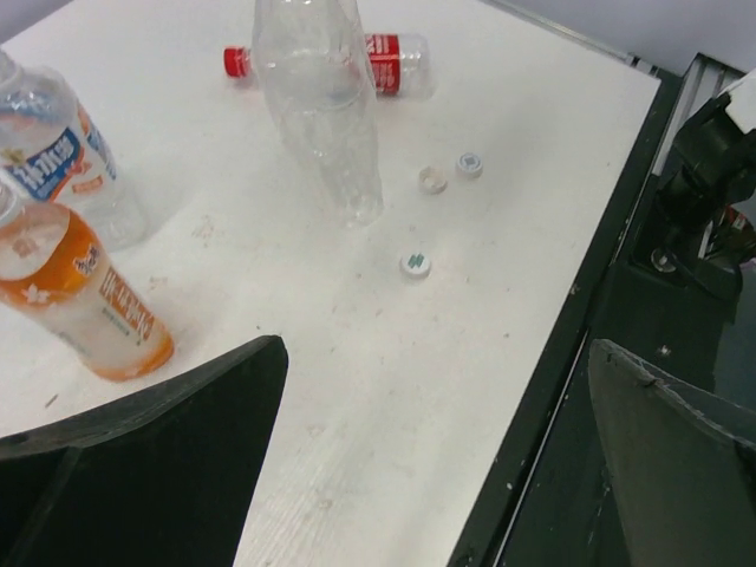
Prompt: Want the labelled bottle at (33,256) farther from the image centre? Push it from which side, right or left?
Response: Right

Prompt: Would taping a card over the right half of the image leave the labelled bottle at (33,256) mostly uncovered?
Response: Yes

